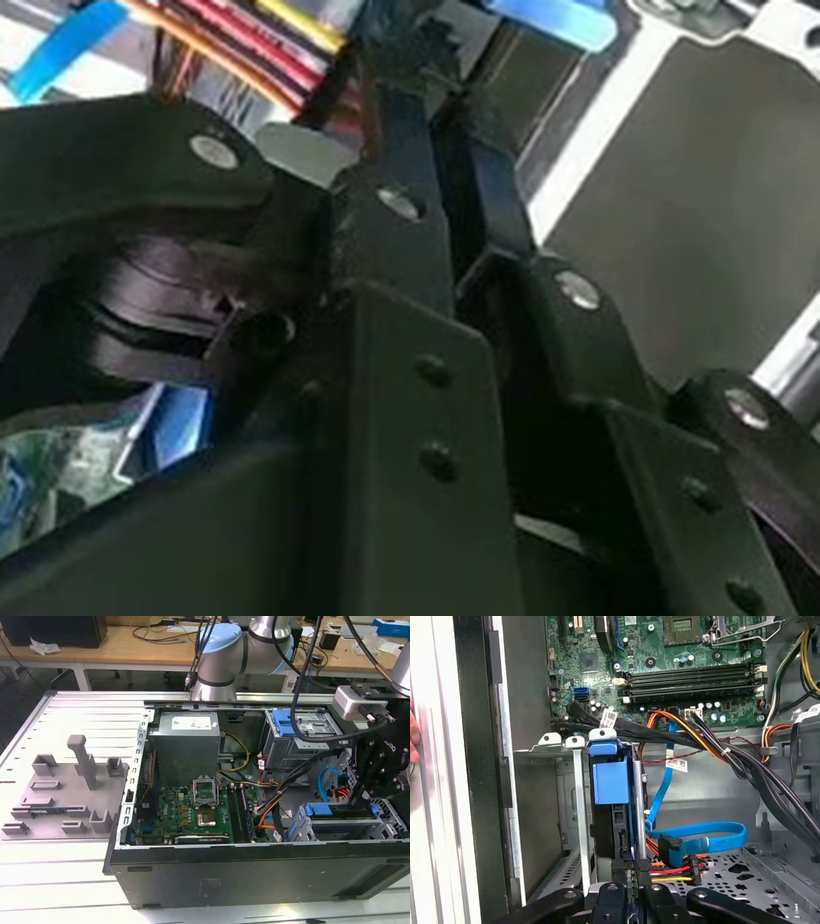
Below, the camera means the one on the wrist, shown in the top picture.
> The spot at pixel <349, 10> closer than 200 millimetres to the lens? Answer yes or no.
Yes.
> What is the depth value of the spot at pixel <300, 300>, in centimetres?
That's 11.3 centimetres.
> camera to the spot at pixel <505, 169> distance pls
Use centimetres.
Looks like 14.8 centimetres.
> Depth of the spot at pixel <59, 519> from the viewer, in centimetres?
Around 33.6 centimetres.
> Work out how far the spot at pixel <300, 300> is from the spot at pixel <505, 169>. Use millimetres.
~44 millimetres
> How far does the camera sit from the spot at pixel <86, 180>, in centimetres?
It's roughly 9.6 centimetres from the lens.
